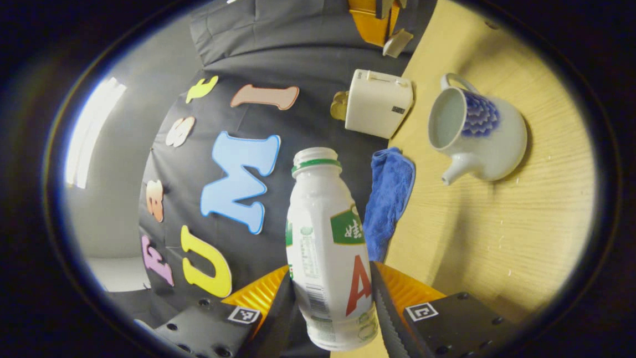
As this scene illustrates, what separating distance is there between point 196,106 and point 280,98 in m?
0.603

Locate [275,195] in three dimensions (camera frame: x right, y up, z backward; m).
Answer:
(-0.146, -0.064, -0.588)

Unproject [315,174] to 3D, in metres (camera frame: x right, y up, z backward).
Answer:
(-0.002, 0.004, -0.119)

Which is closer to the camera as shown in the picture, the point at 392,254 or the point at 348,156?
the point at 392,254

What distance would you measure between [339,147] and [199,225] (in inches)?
26.83

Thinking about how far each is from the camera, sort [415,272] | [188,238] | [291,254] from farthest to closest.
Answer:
[188,238] > [415,272] > [291,254]

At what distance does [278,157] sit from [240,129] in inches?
9.99

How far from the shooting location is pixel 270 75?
0.721 metres

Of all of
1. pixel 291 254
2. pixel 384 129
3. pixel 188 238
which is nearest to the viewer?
pixel 291 254

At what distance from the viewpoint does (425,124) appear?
31.1 centimetres

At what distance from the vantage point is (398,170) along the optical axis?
0.401 metres

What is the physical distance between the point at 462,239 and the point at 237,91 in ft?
3.356

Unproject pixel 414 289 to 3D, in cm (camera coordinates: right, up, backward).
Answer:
(5.6, -7.4, -7.4)

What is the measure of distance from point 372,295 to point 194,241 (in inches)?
32.05

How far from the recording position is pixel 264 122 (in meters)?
0.662

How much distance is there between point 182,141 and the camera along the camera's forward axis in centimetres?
73.6

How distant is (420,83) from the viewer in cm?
34.7

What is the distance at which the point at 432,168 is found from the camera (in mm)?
256

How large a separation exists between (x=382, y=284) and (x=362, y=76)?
0.474m

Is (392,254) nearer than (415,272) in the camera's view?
No

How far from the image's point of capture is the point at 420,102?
0.344m

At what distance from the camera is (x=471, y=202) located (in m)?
0.139

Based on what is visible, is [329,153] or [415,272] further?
[415,272]
